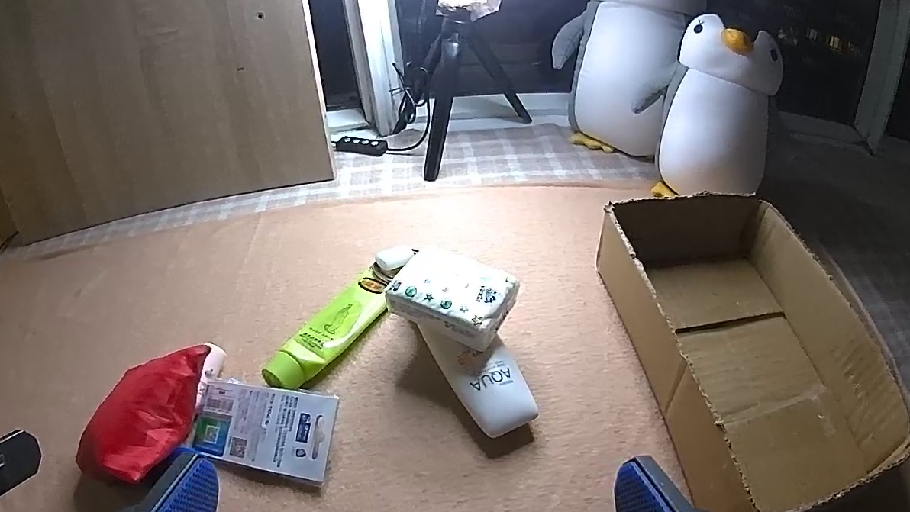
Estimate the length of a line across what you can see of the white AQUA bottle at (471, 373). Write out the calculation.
True span ≈ 4.4 cm
Endpoints: (450, 386), (509, 350)
Apparent span = sqrt((509 - 450)^2 + (386 - 350)^2) = 69 px
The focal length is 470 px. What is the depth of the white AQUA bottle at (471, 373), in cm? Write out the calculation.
Depth = focal length * true span / apparent span = 470 * 4.4 / 69 = 30.0 cm
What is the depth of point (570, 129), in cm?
55.6
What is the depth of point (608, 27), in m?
0.41
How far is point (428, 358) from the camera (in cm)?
33.5
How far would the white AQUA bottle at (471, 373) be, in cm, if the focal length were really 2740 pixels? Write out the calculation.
Depth = focal length * true span / apparent span = 2740 * 4.4 / 69 = 174.7 cm
